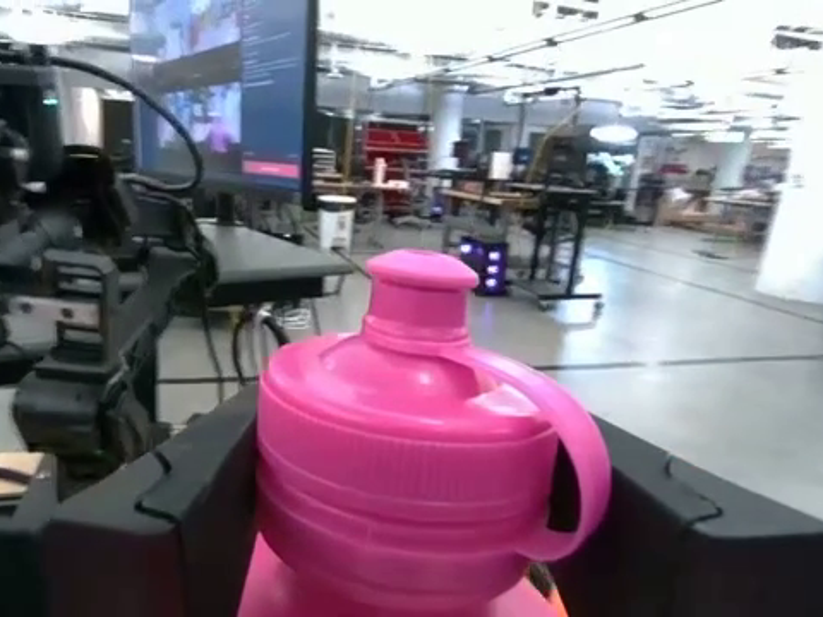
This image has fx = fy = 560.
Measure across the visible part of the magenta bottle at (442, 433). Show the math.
Actual span ≈ 4.8 cm
Opposite edges: (259, 433), (597, 433)
Span in the image = 597 − 259 = 338 px
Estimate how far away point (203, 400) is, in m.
2.771
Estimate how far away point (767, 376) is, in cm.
341.9
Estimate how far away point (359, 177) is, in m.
6.212
